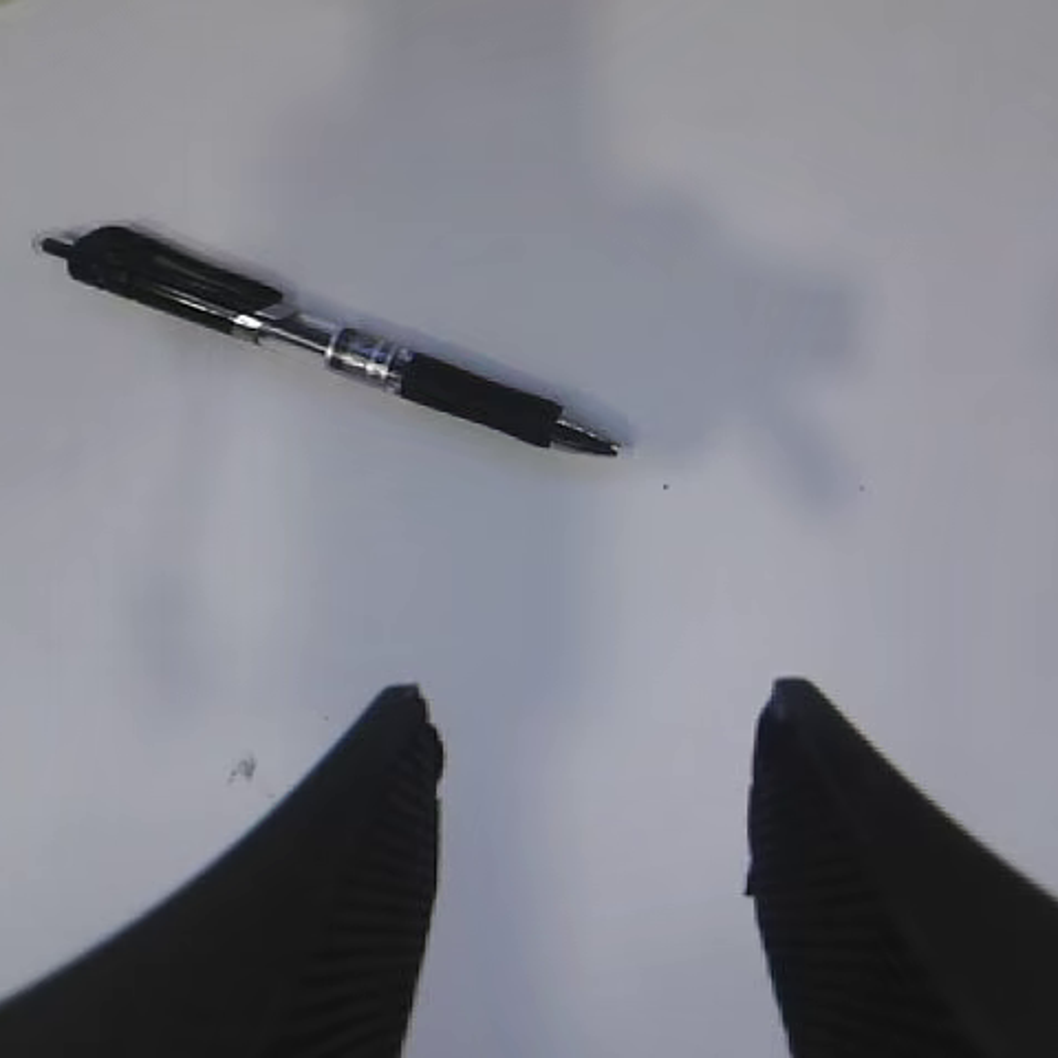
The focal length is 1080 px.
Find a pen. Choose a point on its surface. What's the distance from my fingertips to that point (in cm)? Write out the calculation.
Where the fingertips would meet: at (587, 714), depth ~ 12.1 cm
Pen: at (124, 263), depth ~ 26.1 cm
Forward = object depth - fingertip depth = 26.1 - 12.1 = 14.0 cm
Right of the fingertips ~ -11.2 cm
Down from the fingertips ~ -7.9 cm
Total distance = sqrt(forward**2 + right**2 + down**2) = sqrt(14.0**2 + (-11.2)**2 + (-7.9)**2) = 19.6 cm
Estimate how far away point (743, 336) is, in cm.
26.1
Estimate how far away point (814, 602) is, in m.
0.264
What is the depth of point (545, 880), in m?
0.273
